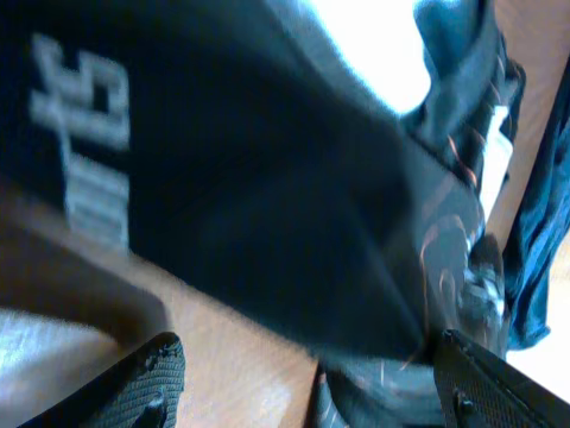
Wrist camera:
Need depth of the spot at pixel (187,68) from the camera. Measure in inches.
From the lens, the spot at pixel (187,68) is about 3.3 inches away.

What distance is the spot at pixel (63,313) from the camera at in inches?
The z-distance from the camera to the spot at pixel (63,313) is 3.2 inches.

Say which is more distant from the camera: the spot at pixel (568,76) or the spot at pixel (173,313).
Between the spot at pixel (568,76) and the spot at pixel (173,313), the object deeper in the scene is the spot at pixel (568,76).

